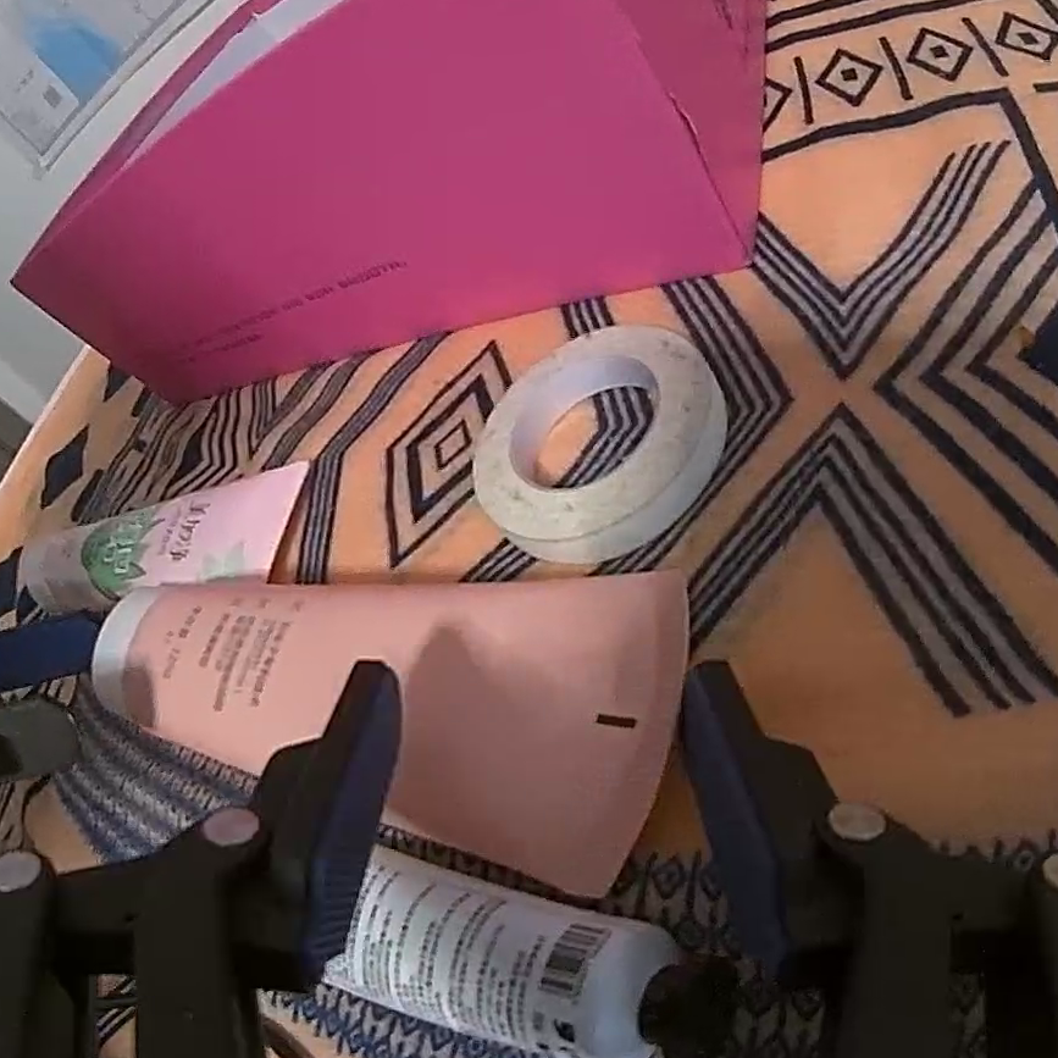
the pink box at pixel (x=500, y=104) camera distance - 0.151 m
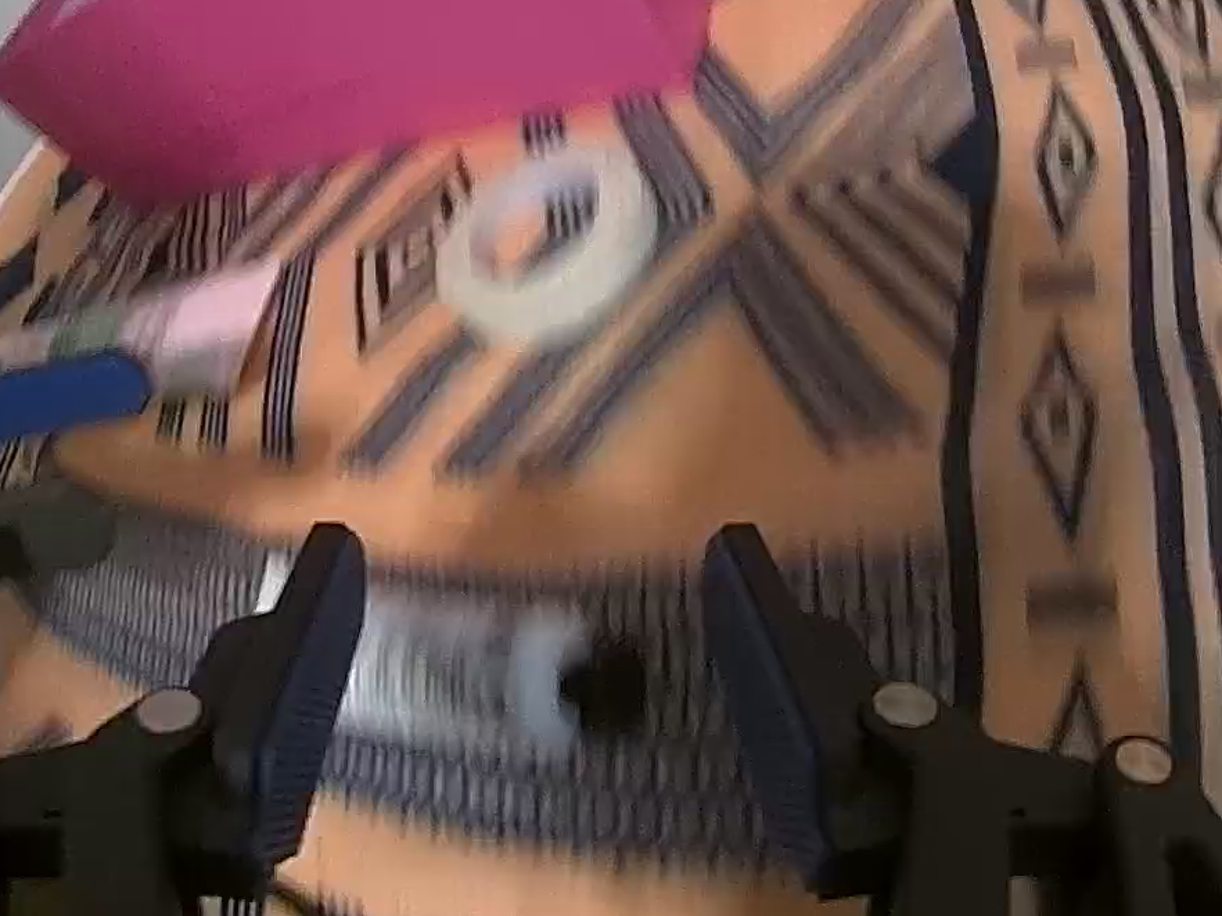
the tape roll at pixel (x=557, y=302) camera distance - 0.196 m
